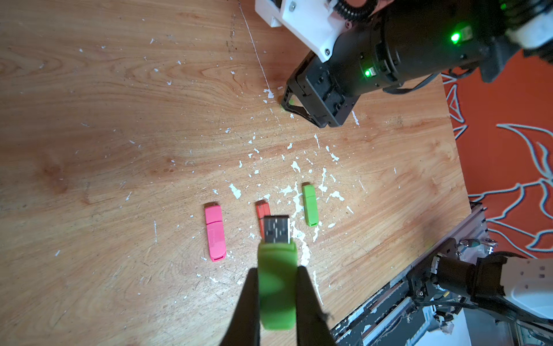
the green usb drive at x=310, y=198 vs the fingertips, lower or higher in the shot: Higher.
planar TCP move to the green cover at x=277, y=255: 0.1 centimetres to the left / 1.9 centimetres up.
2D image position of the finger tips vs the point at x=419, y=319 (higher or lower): Higher.
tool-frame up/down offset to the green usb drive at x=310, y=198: 8.2 centimetres down.
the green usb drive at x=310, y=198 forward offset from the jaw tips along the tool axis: 17.7 centimetres.
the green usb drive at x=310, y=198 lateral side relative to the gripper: Right.
